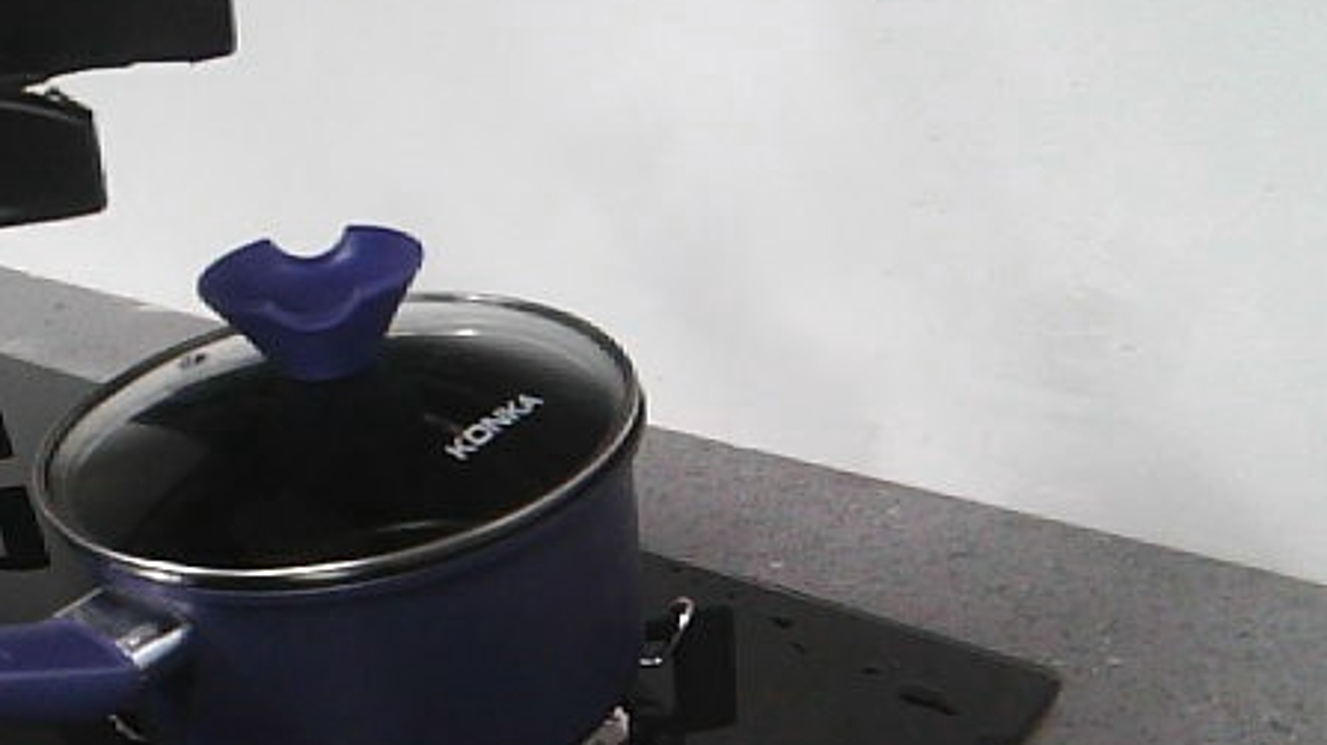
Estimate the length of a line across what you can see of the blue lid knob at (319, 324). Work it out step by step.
Physical size ≈ 3.3 cm
Opposite edges: (308, 257), (328, 377)
Size in pixels = sqrt((328 - 308)^2 + (377 - 257)^2) = 122 px
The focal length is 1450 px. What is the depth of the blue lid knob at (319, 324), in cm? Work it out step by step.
Distance = focal length * physical size / size in pixels = 1450 * 3.3 / 122 = 39.2 cm
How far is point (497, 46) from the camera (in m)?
0.667
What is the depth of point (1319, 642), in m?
0.503
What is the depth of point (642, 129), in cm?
63.5
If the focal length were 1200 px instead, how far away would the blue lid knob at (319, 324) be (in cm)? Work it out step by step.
Distance = focal length * physical size / size in pixels = 1200 * 3.3 / 122 = 32.5 cm
